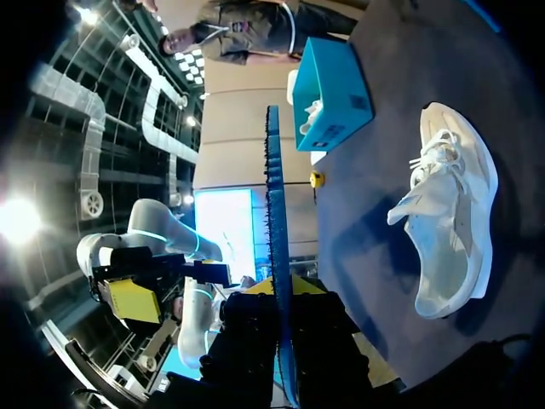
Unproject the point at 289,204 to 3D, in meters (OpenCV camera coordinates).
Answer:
(0.064, -0.054, 2.098)

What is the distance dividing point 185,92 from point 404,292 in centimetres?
797.1

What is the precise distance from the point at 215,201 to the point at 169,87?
19.283 ft

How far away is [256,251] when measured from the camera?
6.319 ft

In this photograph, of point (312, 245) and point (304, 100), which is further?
point (312, 245)

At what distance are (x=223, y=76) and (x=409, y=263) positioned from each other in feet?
9.13

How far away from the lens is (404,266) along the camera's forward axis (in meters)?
0.31

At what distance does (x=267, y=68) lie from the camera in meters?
1.94

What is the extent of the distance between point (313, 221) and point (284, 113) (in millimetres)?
1463

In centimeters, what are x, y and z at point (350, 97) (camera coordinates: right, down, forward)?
(16.6, -28.1, 36.5)

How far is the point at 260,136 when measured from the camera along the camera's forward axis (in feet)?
6.96

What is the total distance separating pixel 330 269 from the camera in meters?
0.78

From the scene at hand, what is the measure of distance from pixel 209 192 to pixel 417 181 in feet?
6.29

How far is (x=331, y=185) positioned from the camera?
0.73m

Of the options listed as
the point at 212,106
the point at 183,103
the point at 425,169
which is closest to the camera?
the point at 425,169

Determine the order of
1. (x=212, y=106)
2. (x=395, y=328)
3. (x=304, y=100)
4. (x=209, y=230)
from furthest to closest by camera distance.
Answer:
(x=212, y=106) > (x=209, y=230) > (x=304, y=100) > (x=395, y=328)

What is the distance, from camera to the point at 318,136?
54.3 centimetres

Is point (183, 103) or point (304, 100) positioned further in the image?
point (183, 103)

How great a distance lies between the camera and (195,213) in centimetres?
178.8

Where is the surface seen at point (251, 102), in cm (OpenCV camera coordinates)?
(-44.4, -144.6, 209.2)

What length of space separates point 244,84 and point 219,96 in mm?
394

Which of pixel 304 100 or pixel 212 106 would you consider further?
pixel 212 106

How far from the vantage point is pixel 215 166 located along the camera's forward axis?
2015 mm
